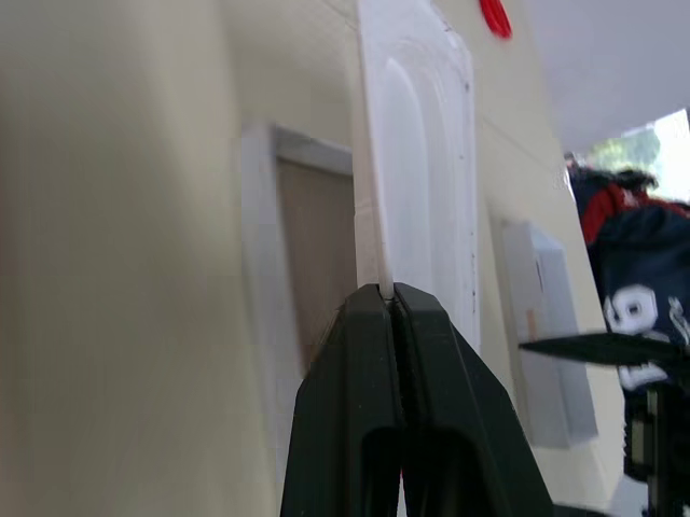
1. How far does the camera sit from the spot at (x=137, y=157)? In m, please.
0.130 m.
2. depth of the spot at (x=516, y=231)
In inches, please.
14.7 in.
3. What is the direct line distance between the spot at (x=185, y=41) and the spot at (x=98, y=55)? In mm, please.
36 mm.
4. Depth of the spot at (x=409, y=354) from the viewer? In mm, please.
68 mm.
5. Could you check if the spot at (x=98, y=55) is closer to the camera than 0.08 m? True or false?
False.
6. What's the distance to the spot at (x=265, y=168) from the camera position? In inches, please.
6.6 in.
